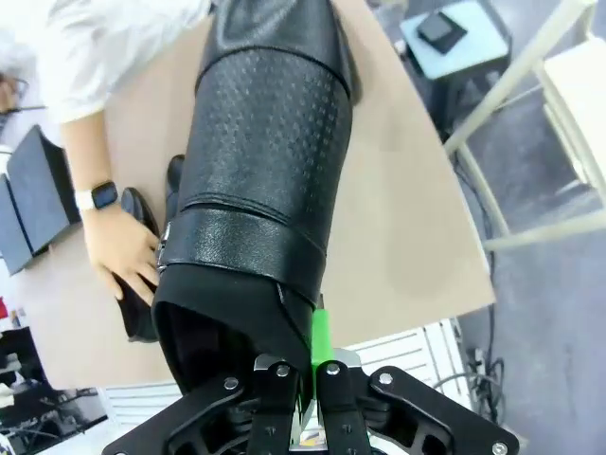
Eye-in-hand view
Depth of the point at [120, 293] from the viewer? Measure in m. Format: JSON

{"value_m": 0.484}

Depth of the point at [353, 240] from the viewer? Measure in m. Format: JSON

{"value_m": 0.453}

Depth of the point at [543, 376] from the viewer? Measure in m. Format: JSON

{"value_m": 1.095}

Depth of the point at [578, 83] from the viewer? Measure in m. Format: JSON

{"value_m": 0.486}

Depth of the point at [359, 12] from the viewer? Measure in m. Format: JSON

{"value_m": 0.428}

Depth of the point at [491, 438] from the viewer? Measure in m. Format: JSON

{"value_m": 0.068}

